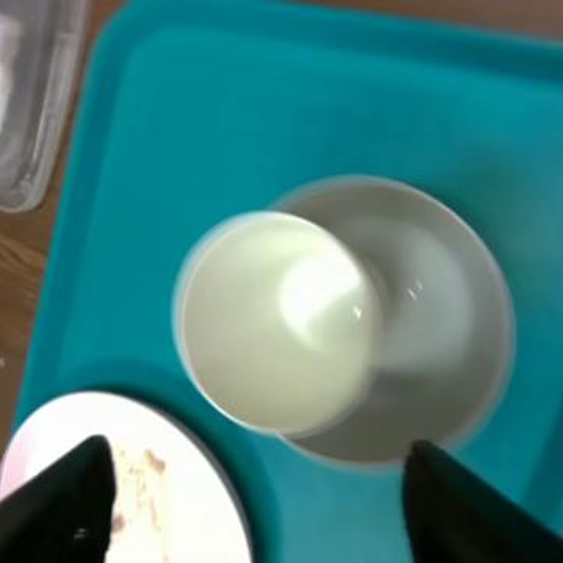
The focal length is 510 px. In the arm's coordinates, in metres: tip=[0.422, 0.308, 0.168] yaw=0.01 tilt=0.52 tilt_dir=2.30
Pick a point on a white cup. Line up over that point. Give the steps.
White cup: at (277, 302)
Spot straight below the gripper: (339, 377)
Error right in the picture ≈ -0.023 m
Error up in the picture ≈ 0.023 m
Picture right, in the arm's axes = (cos(yaw), sin(yaw)) = (cos(0.01), sin(0.01)) = (1.000, 0.010)
Picture up, in the arm's axes = (-sin(yaw), cos(yaw)) = (-0.010, 1.000)
Move = error right × picture right + error up × picture up = -0.023 × (1.000, 0.010) + 0.023 × (-0.010, 1.000) = (-0.023, 0.023) m
Target = tip + move = (0.422, 0.308) + (-0.023, 0.023) = (0.399, 0.331) m
Length of the move = √((-0.023)² + 0.023²) = 0.033 m
Lined up to begin with (within 0.02 m)? 0.033 ≥ 0.02, so no
